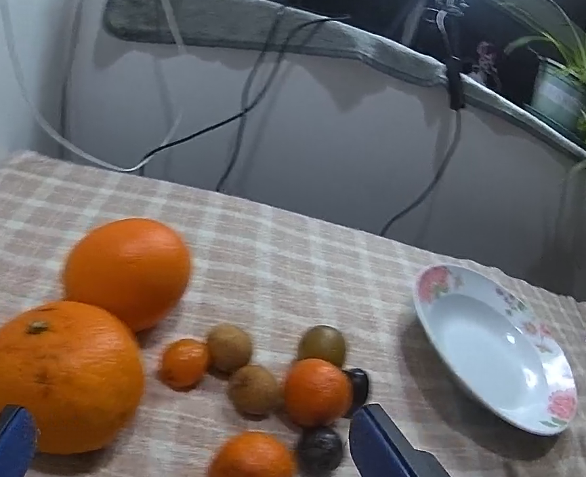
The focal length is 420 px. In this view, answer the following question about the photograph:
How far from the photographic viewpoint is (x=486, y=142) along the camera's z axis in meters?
0.558

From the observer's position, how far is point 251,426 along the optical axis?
200mm

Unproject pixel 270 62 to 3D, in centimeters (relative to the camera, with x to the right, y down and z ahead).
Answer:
(-1.8, -21.8, 48.9)

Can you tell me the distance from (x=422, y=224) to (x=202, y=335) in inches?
18.37

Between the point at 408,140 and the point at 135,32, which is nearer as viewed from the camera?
the point at 135,32

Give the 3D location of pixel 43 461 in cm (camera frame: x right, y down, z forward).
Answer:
(-10.5, 9.7, 13.8)

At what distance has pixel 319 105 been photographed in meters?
0.522

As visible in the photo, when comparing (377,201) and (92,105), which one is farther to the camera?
(377,201)

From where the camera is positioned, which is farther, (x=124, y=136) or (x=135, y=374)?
(x=124, y=136)

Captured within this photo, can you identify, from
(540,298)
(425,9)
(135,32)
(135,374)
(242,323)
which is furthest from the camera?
(425,9)

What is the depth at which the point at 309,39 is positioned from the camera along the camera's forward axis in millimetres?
471

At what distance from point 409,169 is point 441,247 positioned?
0.150 metres

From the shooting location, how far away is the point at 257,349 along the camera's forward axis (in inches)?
9.81

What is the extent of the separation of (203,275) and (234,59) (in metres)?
0.314

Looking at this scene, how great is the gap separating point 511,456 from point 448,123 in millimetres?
433

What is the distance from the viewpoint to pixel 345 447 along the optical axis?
0.628 ft

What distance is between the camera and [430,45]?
52.6 cm

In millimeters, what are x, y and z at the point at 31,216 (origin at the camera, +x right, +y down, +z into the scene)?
(-200, -22, 278)

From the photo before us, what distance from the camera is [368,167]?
57.2 centimetres

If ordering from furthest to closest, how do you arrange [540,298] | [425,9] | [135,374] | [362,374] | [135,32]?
[425,9]
[540,298]
[135,32]
[362,374]
[135,374]

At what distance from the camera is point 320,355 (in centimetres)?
23.2

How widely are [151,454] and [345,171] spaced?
1.542 feet

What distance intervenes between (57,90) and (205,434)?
1.541 ft
